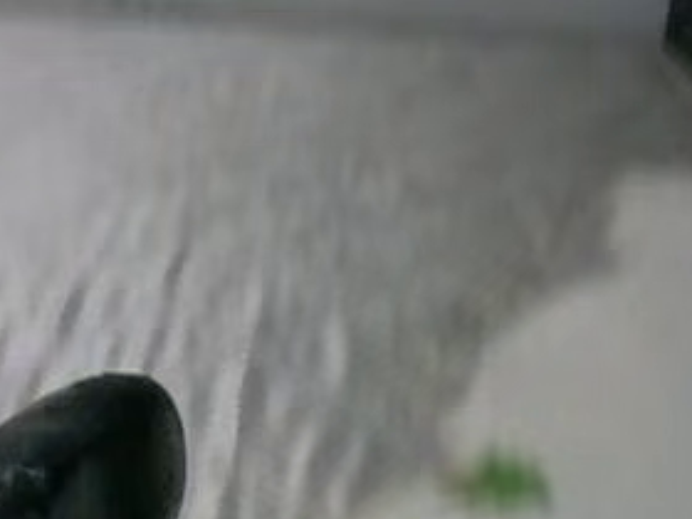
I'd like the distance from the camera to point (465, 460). ~445 mm
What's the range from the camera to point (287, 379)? ~726 mm
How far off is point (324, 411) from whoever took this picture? ~695 mm
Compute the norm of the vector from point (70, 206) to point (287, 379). ~336 mm
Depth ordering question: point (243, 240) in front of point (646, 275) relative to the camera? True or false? False
